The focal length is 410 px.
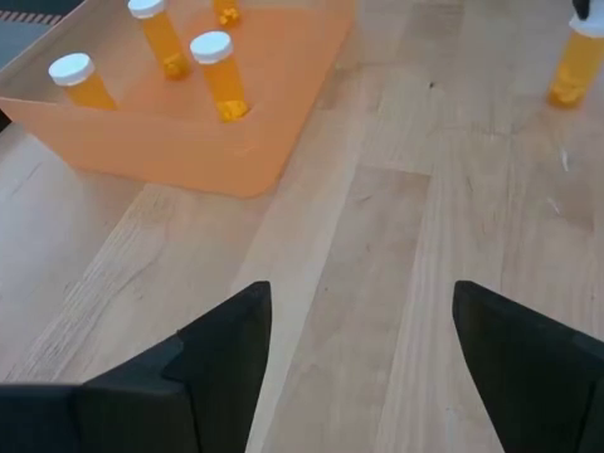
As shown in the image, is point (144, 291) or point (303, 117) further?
point (303, 117)

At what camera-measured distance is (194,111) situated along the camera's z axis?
0.33 metres

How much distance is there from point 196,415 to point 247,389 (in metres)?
0.02

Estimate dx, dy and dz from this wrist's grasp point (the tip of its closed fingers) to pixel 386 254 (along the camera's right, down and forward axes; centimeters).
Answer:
(3.0, -0.4, 11.7)

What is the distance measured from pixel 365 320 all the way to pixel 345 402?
4.1cm

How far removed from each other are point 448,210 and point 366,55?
0.17m

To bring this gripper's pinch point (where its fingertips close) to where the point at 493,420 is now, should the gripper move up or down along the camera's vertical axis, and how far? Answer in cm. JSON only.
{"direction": "down", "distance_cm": 2.2}

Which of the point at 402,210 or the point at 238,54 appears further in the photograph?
the point at 238,54

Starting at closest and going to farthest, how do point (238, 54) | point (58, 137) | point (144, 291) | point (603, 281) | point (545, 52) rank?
point (603, 281) → point (144, 291) → point (58, 137) → point (545, 52) → point (238, 54)

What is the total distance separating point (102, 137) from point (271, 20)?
0.715ft

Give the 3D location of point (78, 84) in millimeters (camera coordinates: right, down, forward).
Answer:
(-142, -91, 270)

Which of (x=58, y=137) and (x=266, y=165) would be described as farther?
(x=58, y=137)

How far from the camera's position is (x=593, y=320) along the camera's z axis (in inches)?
7.32

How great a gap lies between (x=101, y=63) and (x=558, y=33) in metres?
0.37

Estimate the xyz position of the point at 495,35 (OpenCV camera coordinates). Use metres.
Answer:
(0.160, -0.158, 0.327)

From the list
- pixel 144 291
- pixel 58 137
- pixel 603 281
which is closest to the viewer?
pixel 603 281

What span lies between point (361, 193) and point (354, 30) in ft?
0.62

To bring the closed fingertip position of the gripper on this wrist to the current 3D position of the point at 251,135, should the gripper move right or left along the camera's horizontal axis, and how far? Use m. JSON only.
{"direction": "left", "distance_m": 0.044}

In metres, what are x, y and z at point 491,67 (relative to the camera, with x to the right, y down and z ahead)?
(0.146, -0.123, 0.305)

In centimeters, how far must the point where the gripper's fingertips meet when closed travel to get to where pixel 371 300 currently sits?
10.6

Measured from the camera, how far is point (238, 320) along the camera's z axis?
3.22 inches

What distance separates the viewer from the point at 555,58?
0.30 m

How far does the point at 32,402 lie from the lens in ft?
0.12

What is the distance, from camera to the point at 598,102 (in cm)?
26.7

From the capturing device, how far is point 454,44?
0.33 meters

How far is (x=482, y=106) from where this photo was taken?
0.925 ft

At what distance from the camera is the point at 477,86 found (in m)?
0.29
